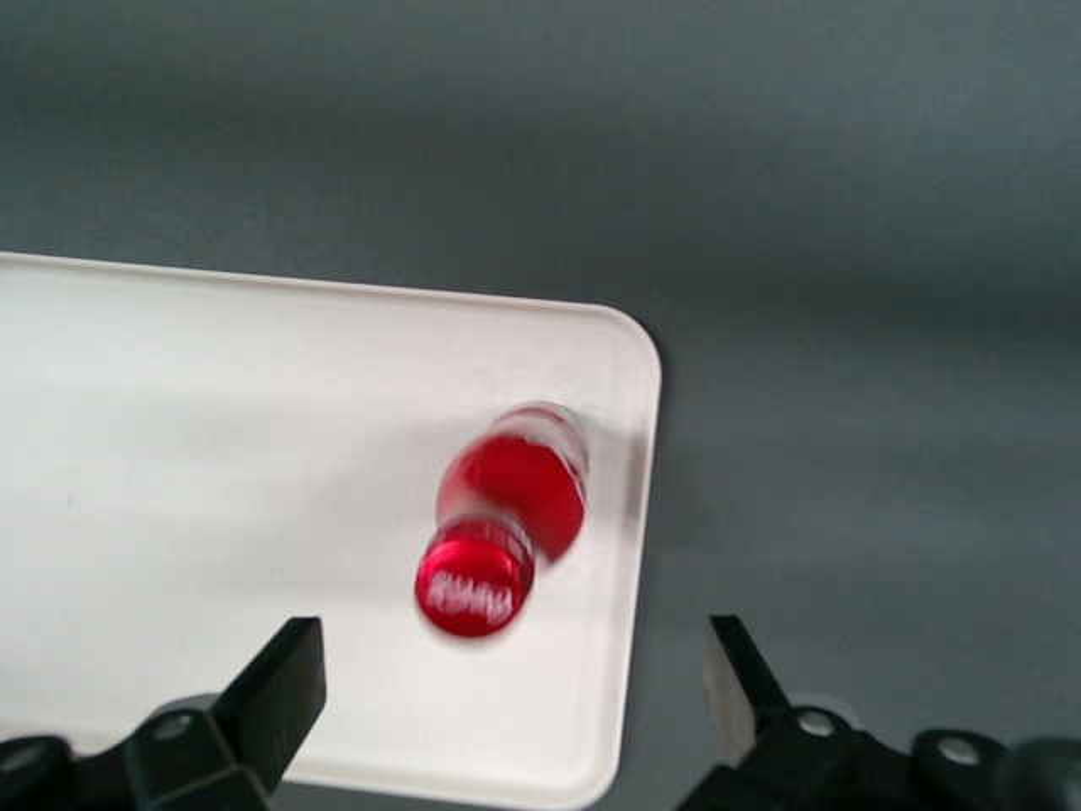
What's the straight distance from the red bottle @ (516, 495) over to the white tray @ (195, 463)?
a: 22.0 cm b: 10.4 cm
a: 22.0 cm
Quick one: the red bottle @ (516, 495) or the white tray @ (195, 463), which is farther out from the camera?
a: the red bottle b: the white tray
b: the white tray
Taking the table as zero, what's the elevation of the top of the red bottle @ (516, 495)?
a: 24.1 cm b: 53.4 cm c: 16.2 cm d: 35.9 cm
c: 16.2 cm
